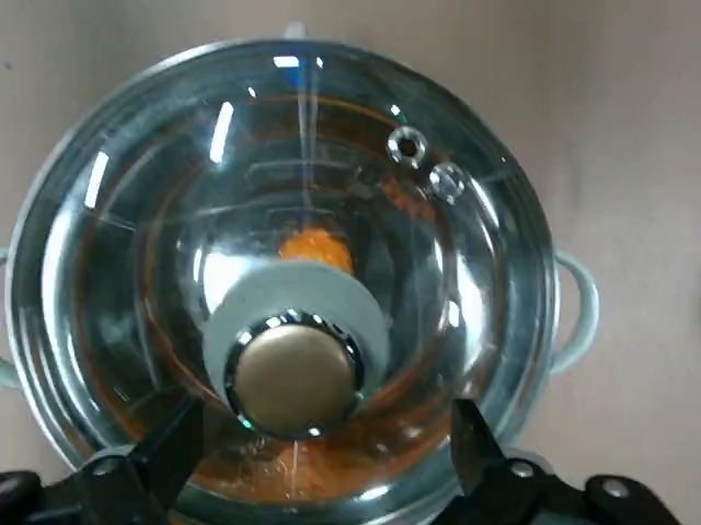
> Aligning with the metal knob. Lateral correction? Vertical correction (cm)? Positive means right and down.
(-0.9, -2.3)
